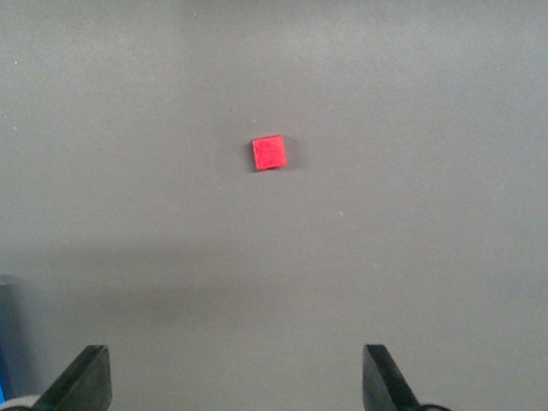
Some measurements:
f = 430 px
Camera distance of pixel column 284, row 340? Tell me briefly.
It's about 60.1 centimeters away.
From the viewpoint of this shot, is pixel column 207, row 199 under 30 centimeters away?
No
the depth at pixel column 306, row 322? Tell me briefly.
59.7 centimeters from the camera.
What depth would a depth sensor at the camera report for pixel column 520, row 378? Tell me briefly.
That's 61.8 centimeters.
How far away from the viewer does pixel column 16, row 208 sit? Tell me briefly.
I'd say 56.1 centimeters.
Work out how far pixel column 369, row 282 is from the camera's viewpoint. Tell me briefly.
About 58.8 centimeters from the camera.
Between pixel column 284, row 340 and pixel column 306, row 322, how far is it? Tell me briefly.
About 4.1 centimeters apart.
